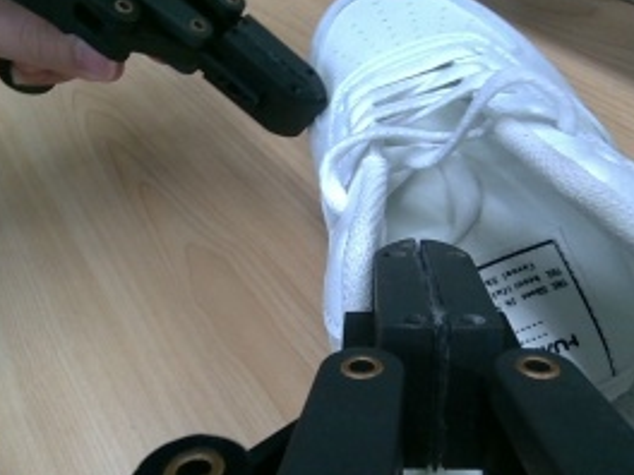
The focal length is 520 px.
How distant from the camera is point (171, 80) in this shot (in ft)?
1.11

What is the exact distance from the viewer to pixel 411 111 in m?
0.17

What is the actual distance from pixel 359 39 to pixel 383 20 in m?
0.01

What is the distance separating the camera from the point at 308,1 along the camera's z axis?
32.9 cm

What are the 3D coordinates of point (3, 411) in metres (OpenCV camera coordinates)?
(-0.146, 0.082, 0.259)

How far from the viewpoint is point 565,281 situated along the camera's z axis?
154mm

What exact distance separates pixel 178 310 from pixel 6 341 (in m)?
0.10

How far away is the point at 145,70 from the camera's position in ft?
1.16

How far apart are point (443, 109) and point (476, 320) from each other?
10.3 cm

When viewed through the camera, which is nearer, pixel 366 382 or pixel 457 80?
pixel 366 382

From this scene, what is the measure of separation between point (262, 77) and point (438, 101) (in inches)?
2.40

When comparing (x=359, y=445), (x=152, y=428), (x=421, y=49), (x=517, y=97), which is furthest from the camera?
(x=152, y=428)

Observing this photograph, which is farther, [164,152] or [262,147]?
[164,152]

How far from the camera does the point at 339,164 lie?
0.17m

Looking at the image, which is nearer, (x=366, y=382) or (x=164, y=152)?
(x=366, y=382)

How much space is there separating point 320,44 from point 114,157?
163mm

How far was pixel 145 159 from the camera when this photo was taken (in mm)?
311

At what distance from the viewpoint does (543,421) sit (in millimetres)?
58

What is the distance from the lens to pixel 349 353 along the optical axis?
7.5 centimetres

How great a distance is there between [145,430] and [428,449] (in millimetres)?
177

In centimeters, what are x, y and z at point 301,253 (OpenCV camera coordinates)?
(-0.6, 0.7, 23.9)

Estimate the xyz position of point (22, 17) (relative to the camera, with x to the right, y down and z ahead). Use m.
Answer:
(-0.098, -0.074, 0.190)

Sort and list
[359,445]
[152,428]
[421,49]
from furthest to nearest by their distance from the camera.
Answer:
[152,428] → [421,49] → [359,445]
